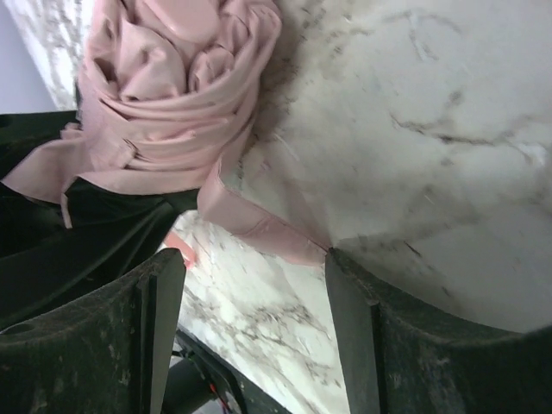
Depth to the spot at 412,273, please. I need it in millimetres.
About 120 millimetres.
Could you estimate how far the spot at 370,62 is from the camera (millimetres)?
About 100 millimetres.
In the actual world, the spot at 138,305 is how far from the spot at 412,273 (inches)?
About 3.3 inches.
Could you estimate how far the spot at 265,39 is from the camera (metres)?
About 0.108 metres.
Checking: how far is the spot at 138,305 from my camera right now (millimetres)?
About 97 millimetres.
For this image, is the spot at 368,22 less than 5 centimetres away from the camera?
Nope.
